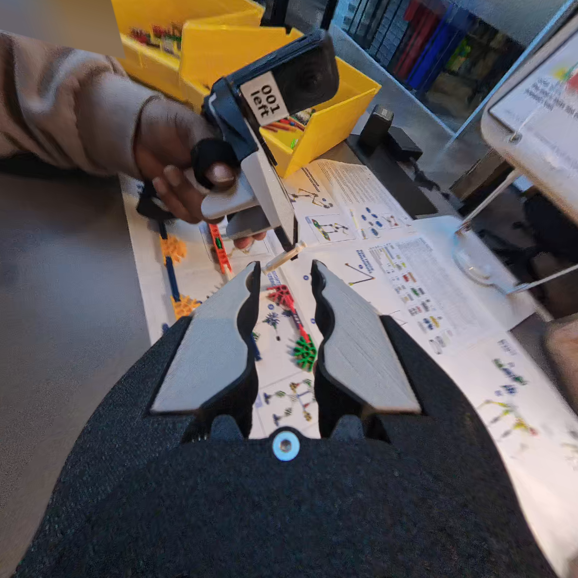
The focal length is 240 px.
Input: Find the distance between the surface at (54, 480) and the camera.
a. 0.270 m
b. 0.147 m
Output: b. 0.147 m
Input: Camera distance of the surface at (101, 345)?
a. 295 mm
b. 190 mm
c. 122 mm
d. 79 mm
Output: b. 190 mm
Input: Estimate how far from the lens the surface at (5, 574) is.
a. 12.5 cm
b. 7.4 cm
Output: a. 12.5 cm
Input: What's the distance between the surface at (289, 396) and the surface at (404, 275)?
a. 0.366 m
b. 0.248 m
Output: b. 0.248 m
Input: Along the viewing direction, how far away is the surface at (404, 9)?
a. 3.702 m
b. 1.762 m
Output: a. 3.702 m
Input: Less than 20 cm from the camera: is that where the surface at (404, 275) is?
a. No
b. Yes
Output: a. No
